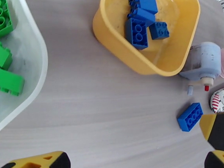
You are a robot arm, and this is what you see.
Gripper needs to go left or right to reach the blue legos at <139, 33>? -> Right, no doubt.
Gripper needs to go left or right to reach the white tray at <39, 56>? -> Left, no doubt.
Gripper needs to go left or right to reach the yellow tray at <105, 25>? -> Left, no doubt.
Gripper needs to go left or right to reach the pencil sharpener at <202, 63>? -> Right, no doubt.
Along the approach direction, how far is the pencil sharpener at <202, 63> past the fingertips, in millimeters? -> 215 mm ahead.
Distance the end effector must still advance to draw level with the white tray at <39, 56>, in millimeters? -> About 90 mm along the axis.
